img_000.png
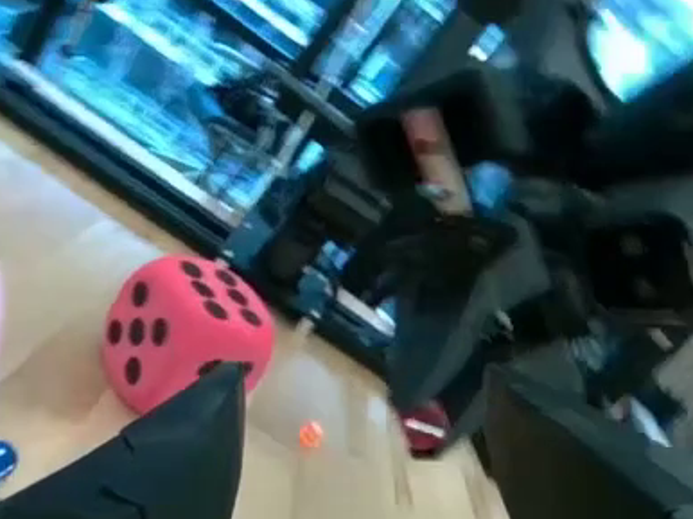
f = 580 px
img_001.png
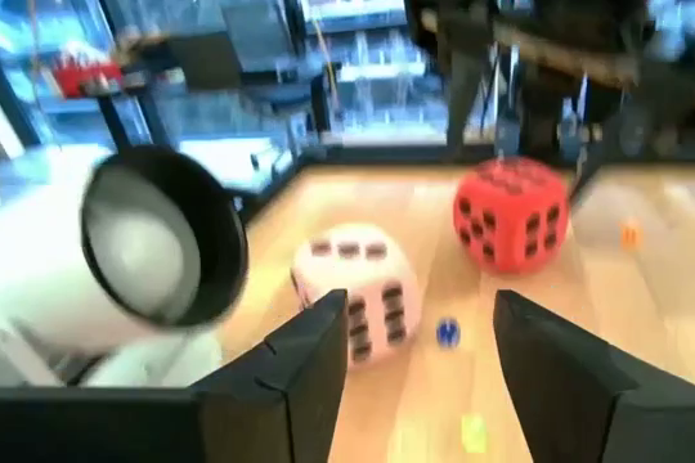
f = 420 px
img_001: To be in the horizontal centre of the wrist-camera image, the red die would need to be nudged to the left.
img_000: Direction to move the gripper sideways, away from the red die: right.
